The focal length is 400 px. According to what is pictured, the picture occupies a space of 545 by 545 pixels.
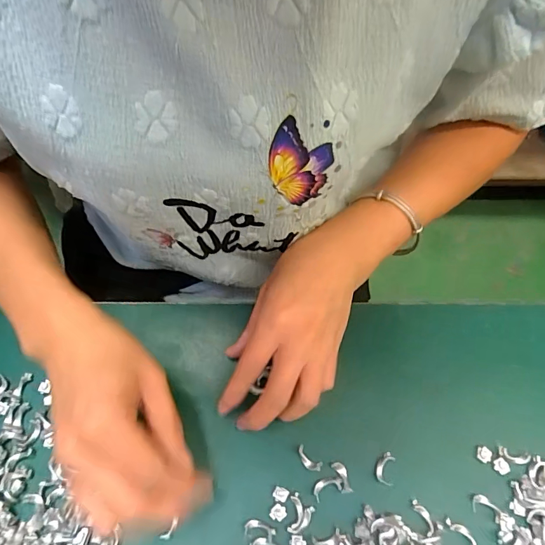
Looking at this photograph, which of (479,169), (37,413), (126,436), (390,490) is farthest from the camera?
(479,169)

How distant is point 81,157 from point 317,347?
180mm

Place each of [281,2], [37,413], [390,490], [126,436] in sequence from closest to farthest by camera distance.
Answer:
[281,2] < [126,436] < [390,490] < [37,413]

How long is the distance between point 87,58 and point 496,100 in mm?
273

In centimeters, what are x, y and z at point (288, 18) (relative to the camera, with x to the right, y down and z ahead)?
(0.7, -11.7, 18.6)

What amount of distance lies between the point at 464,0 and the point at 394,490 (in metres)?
0.285

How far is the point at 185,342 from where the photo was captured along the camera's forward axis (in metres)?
0.314

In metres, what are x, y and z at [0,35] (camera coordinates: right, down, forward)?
(-0.127, -0.111, 0.189)

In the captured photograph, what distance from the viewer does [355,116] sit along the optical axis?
21.1 cm

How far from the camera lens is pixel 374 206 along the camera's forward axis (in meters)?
0.305

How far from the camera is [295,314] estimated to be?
25.9 centimetres

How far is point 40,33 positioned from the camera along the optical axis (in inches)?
7.32

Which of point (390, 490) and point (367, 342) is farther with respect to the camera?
point (367, 342)

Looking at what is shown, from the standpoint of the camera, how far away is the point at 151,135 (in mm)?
210

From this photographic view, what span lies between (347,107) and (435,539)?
0.258 metres

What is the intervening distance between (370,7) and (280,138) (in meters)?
0.071

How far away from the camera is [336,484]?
264 mm

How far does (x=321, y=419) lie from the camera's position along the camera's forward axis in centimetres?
28.3

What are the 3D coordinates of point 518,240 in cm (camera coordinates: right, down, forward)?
(71.5, -9.3, 117.7)

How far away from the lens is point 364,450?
0.274 meters

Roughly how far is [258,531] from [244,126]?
0.242 m

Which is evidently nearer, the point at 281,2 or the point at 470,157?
the point at 281,2
